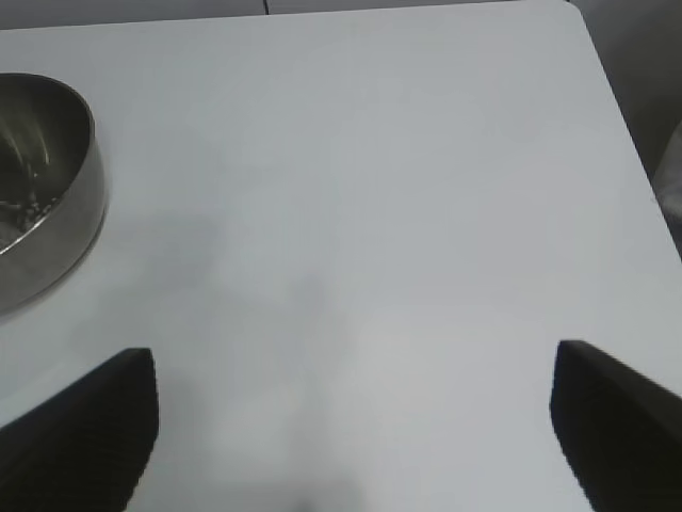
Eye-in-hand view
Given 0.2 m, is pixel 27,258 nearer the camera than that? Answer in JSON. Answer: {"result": false}
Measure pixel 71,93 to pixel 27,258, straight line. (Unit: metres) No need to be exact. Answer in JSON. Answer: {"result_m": 0.14}
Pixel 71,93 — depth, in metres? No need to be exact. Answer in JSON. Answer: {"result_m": 0.40}
